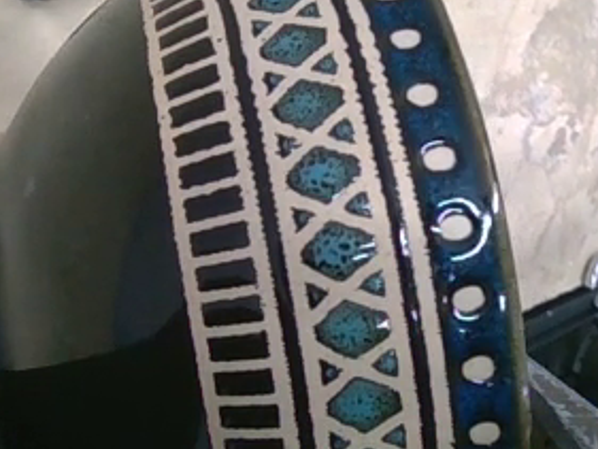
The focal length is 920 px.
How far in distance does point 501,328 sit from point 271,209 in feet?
0.088

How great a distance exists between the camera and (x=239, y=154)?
0.096 m

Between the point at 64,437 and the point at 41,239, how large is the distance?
23 millimetres

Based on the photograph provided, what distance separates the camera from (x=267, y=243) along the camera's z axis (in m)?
0.094

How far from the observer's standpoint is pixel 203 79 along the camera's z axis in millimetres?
100

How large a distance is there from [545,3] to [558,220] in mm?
131

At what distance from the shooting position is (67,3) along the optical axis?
0.292 metres

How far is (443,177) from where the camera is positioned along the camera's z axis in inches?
3.72

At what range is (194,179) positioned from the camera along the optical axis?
0.318 ft

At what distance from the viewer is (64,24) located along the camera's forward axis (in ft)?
0.960

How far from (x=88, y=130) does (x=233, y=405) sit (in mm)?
36

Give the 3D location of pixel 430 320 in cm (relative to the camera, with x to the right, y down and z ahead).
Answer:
(1.4, 1.0, 9.3)

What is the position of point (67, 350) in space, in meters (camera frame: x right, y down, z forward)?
(-0.026, 0.014, 0.104)

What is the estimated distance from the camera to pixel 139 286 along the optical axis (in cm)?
9.9
